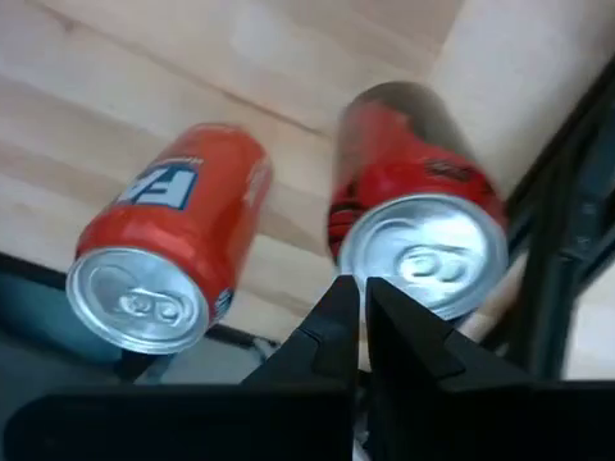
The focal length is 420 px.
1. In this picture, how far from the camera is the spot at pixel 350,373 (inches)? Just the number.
2.5
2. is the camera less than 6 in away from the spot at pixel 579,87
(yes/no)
no
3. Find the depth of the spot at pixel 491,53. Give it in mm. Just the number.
207
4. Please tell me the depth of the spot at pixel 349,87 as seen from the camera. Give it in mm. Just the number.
227
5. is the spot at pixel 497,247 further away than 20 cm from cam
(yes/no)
no
